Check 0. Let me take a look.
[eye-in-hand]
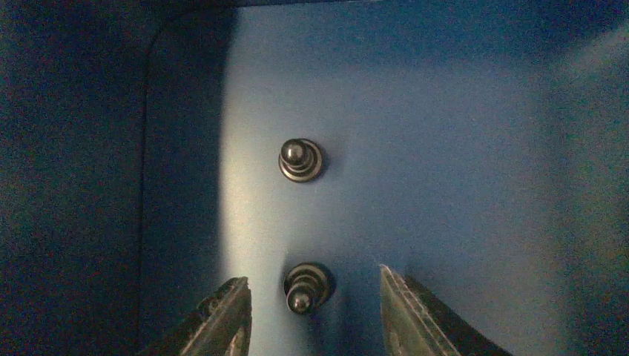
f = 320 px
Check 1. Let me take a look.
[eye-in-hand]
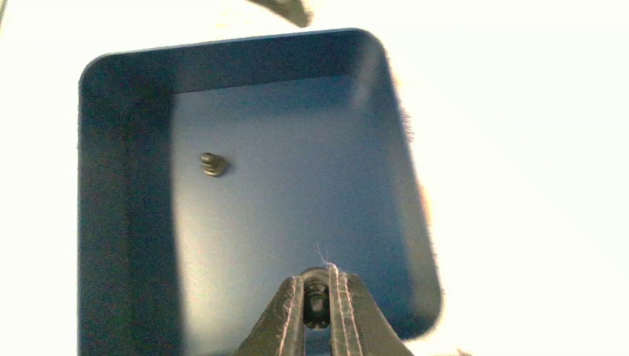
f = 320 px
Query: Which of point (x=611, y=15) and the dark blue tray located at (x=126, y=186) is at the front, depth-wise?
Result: The dark blue tray located at (x=126, y=186), by the look of it.
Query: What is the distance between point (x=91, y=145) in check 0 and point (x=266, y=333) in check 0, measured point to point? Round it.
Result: It's about 0.08 m.
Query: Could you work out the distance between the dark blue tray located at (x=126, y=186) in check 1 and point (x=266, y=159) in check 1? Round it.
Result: Estimated: 0.10 m.
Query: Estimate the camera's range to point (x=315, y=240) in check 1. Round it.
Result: About 0.22 m.
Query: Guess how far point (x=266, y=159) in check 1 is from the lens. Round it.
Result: I'd estimate 0.23 m.
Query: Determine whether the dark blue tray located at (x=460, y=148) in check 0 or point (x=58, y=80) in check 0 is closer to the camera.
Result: Point (x=58, y=80) in check 0, it seems.
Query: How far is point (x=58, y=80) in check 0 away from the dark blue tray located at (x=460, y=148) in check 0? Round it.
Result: The distance is about 0.12 m.
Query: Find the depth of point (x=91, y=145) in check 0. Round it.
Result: The camera is 0.09 m from point (x=91, y=145) in check 0.
